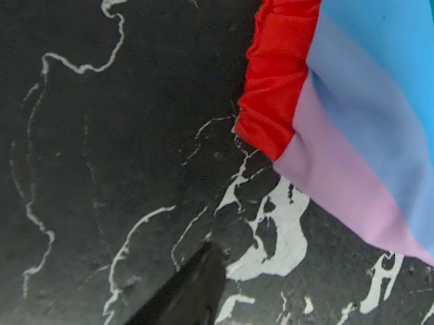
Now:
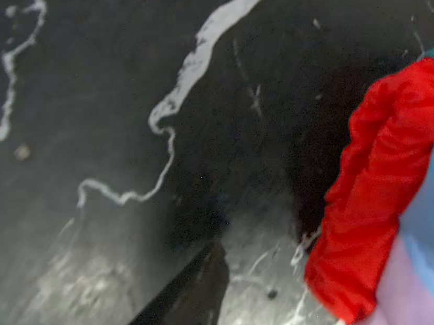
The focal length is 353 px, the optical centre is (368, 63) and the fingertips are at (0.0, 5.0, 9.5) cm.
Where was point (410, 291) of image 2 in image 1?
[320, 122]
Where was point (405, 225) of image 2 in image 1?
[311, 66]
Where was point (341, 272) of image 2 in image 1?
[261, 104]
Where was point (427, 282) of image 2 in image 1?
[337, 122]
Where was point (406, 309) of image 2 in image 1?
[319, 136]
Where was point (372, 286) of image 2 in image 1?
[288, 117]
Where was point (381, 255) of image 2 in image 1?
[293, 90]
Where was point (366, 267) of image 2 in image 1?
[282, 100]
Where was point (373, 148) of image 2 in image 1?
out of view
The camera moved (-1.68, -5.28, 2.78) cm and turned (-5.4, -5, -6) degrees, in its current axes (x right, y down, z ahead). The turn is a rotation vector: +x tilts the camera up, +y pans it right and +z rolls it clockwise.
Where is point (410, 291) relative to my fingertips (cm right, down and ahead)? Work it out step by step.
Same point in image 1: (320, 122)
Lens distortion: small
Without the rotation = (320, 122) rotated by (5.4, 5, 6) degrees = (347, 84)
Disparity in y = 84 - 291 = -207 px
Pixels from centre = 84 - 63 = 21 px
Depth = (focal length * move down - pixels from centre * move ahead) / disparity = (353 * (-5.28) - 21 * 2.78) / (-207) = (-1863.84 - 58.38) / (-207) = -1922.22 / (-207) = 9.3 cm
Right of the camera: about 1.1 cm
Down from the camera: about 5.6 cm
Offset = (right, down, depth) - fingertips = (1.1, 5.6, 9.3) - (0.0, 5.0, 9.5) = (1.1, 0.6, -0.2) cm
Between the fingers? yes
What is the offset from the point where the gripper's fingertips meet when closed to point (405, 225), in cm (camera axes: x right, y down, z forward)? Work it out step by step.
Same point in image 1: (311, 66)
Lens distortion: small
Without the rotation = (311, 66) rotated by (5.4, 5, 6) degrees = (344, 28)
Disparity in y = 28 - 225 = -197 px
Pixels from centre = 28 - 63 = -35 px
Depth = (focal length * move down - pixels from centre * move ahead) / disparity = (353 * (-5.28) - (-35) * 2.78) / (-197) = (-1863.84 - (-97.3)) / (-197) = -1766.54 / (-197) = 9.0 cm
Right of the camera: about 0.9 cm
Down from the camera: about 3.9 cm
Offset = (right, down, depth) - fingertips = (0.9, 3.9, 9.0) - (0.0, 5.0, 9.5) = (0.9, -1.1, -0.5) cm
Between the fingers? maybe
